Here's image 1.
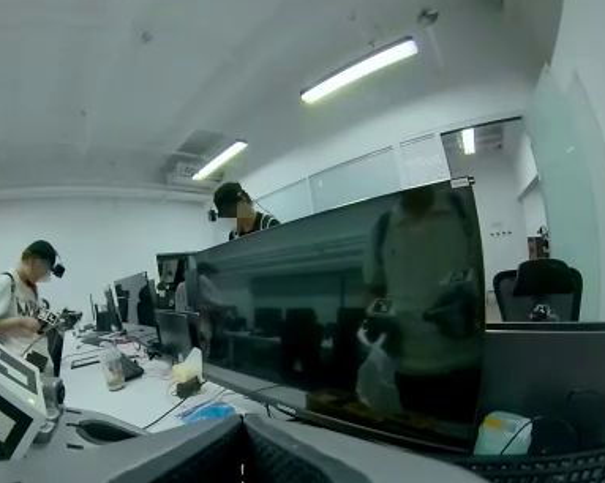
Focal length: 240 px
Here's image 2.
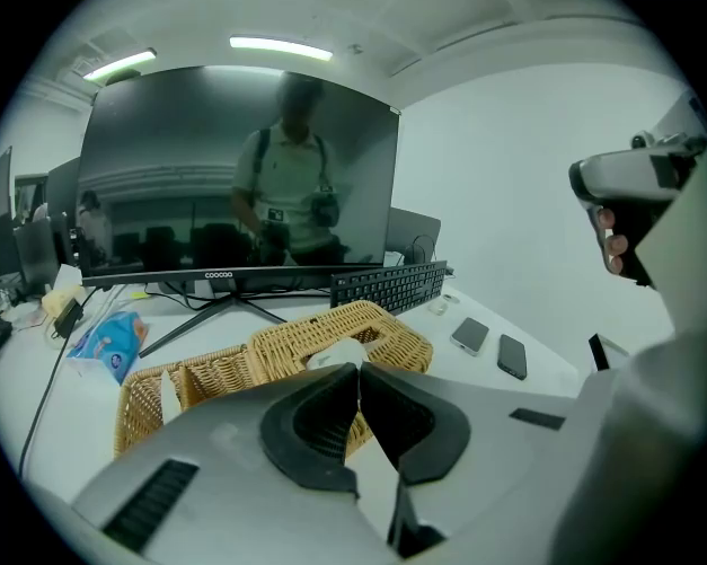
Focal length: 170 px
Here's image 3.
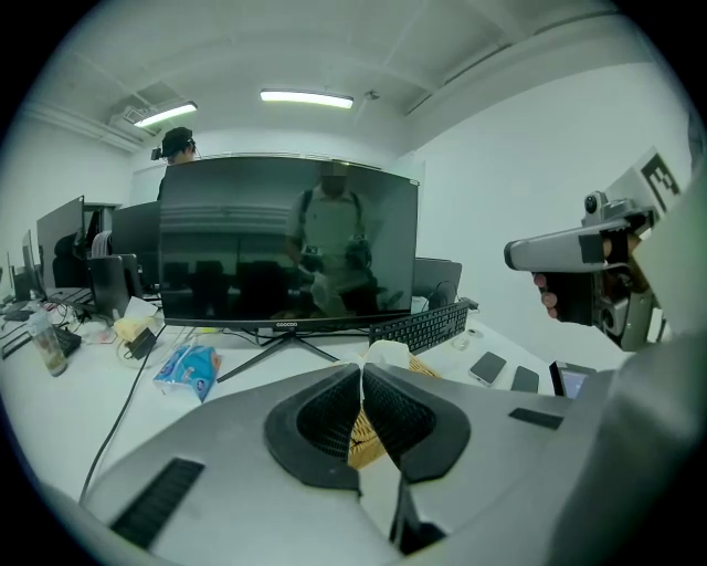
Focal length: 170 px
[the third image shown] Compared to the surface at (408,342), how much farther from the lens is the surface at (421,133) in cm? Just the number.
161

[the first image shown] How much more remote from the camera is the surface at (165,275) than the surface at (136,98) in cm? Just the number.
153

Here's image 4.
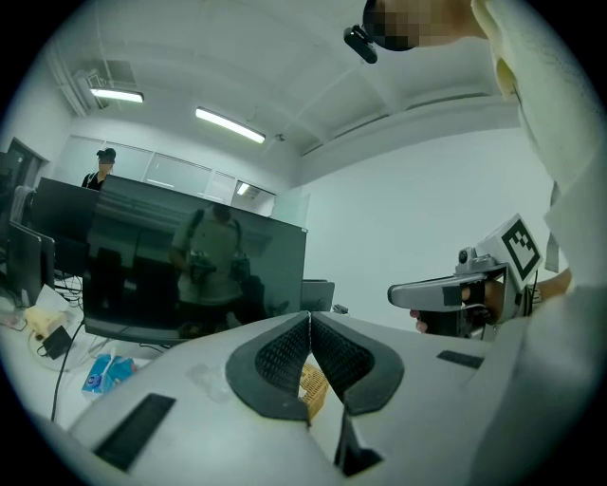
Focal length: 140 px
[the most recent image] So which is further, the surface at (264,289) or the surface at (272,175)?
surface at (272,175)

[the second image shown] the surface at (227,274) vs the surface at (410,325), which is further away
surface at (410,325)

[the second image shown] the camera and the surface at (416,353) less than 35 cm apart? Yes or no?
yes

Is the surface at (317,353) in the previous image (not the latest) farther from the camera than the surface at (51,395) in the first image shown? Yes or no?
yes

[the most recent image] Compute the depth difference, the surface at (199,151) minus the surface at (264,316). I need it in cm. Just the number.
164

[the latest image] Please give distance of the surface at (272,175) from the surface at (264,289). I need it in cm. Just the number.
313

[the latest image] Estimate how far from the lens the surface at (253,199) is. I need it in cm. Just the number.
296

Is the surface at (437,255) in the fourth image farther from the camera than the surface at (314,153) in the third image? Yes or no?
no

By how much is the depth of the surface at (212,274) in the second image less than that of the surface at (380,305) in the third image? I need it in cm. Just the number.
18

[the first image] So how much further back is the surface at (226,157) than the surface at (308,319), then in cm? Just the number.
280

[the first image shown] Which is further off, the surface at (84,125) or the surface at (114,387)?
surface at (84,125)

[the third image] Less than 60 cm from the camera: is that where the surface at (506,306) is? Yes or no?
no

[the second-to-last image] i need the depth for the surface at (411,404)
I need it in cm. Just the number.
6

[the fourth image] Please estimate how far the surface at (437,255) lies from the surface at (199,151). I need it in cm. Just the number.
375

